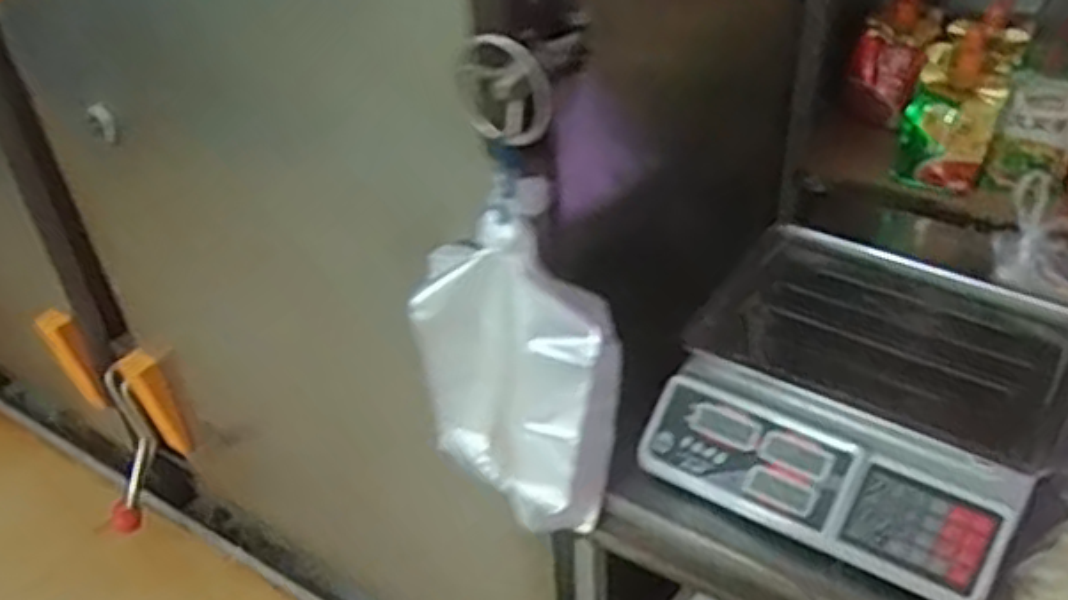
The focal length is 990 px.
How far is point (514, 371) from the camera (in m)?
0.877
